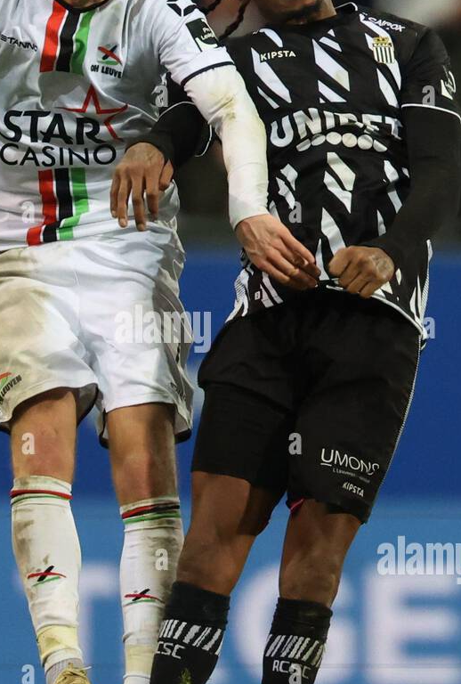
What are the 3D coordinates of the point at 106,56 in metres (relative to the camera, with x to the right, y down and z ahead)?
(-0.33, -0.75, 5.44)

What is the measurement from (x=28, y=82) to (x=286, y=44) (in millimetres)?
693

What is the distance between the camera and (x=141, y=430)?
538cm

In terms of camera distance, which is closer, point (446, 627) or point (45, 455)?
point (45, 455)

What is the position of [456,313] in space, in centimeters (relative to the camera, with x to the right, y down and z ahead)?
(97, -12, 892)

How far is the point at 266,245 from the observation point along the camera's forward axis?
5.13 metres

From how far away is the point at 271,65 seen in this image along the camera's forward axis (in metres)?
5.49

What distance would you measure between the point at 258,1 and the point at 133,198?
2.40ft

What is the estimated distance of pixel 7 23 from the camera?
546cm

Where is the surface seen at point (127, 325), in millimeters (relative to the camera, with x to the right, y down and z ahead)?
(-272, -44, 5464)

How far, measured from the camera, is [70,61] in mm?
5433

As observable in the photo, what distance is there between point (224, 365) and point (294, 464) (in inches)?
12.7

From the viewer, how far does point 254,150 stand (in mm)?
5239

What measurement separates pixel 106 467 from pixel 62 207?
11.6ft

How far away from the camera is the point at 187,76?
17.5ft

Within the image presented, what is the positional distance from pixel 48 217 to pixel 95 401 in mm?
512

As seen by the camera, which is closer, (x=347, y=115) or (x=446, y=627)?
(x=347, y=115)

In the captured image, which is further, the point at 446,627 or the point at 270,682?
the point at 446,627

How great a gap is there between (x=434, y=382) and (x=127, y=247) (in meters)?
3.57

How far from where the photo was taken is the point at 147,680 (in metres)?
5.36

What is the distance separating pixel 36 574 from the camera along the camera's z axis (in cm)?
530
